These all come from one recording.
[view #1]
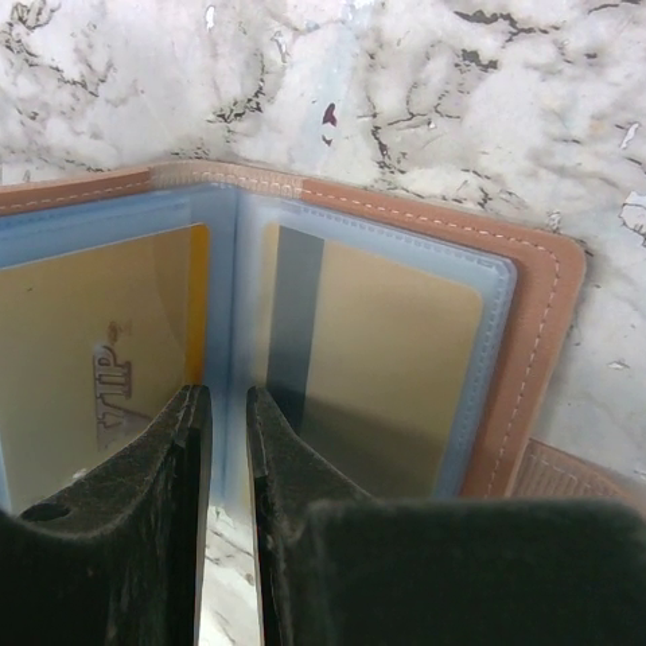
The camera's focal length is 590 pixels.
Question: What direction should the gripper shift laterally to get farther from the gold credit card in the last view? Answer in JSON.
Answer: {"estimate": "right"}

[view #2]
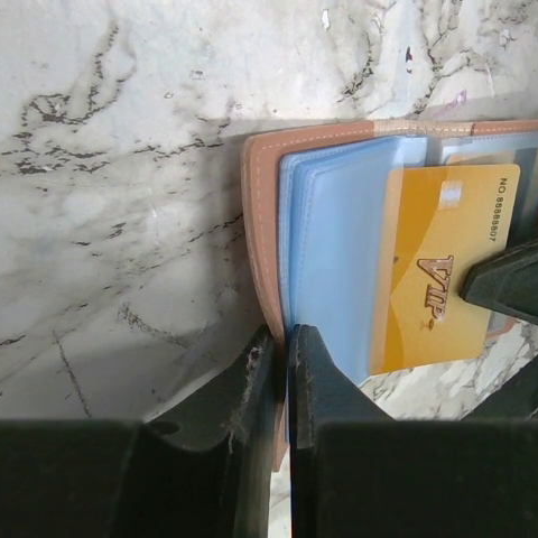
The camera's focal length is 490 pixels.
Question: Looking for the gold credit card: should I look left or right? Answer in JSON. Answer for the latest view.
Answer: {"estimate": "right"}

